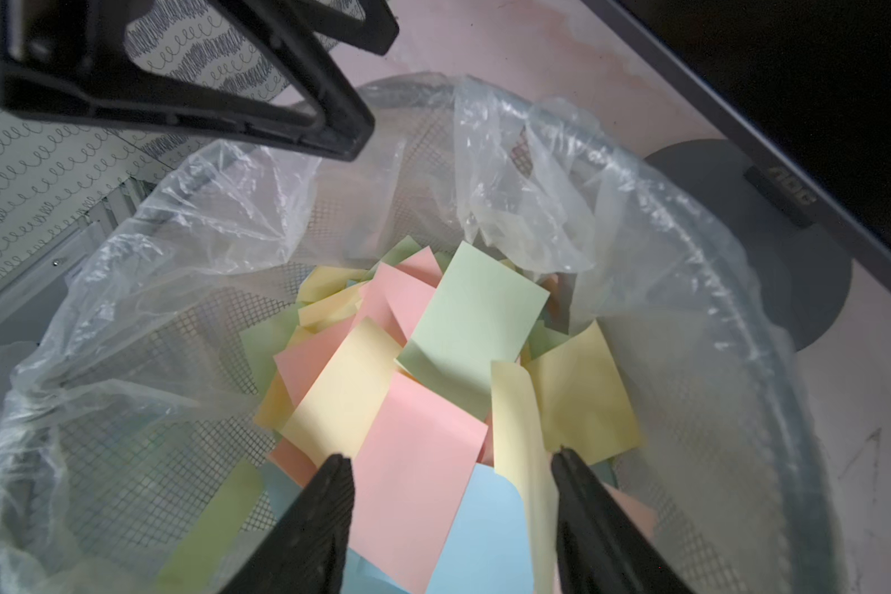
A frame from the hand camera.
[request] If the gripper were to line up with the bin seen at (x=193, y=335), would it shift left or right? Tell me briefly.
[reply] Left, I think.
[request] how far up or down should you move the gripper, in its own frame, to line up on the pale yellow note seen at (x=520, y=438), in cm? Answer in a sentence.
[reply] It's 5.2cm down in the gripper's frame.
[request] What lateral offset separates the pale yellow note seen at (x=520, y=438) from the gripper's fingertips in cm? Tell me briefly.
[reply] About 3.1cm to the right.
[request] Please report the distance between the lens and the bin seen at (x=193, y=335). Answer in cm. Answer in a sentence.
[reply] The depth is 16.5cm.
